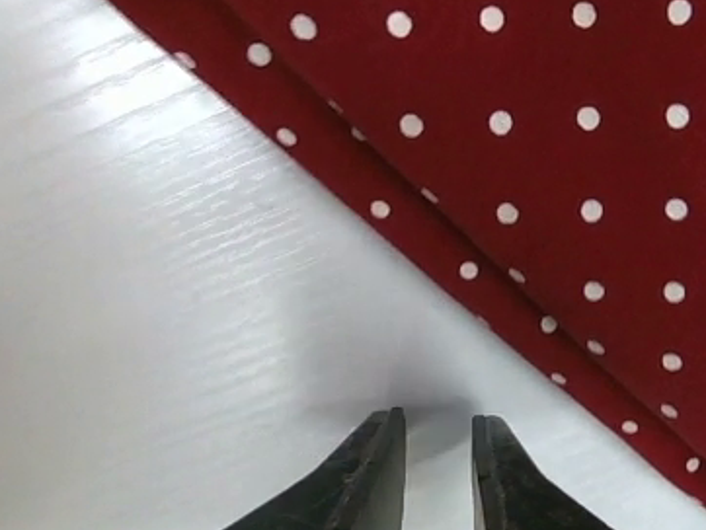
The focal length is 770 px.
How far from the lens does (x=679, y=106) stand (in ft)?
0.41

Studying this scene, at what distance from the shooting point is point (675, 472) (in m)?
0.15

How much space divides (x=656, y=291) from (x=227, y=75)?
0.08 meters

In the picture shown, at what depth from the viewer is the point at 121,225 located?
13.9cm

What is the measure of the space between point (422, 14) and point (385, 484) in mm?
73

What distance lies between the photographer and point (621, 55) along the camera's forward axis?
4.86 inches

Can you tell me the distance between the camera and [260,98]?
5.10 inches

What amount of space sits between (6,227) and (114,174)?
0.070 ft

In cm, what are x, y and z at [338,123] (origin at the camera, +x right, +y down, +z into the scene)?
(-0.2, -2.3, 13.1)

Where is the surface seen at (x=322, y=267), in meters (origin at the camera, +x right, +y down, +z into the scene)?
(-0.005, 0.001, 0.139)

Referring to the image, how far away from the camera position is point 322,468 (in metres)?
0.11

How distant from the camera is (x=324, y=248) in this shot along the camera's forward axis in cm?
13.8

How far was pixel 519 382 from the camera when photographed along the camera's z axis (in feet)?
0.48

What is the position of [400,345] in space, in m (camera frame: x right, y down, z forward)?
(0.009, 0.015, 0.144)

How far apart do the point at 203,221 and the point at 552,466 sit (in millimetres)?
85

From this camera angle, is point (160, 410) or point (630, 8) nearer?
point (630, 8)

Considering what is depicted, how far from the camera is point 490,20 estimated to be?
123mm

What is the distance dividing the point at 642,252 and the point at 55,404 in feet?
0.38

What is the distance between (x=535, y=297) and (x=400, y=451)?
0.123 feet
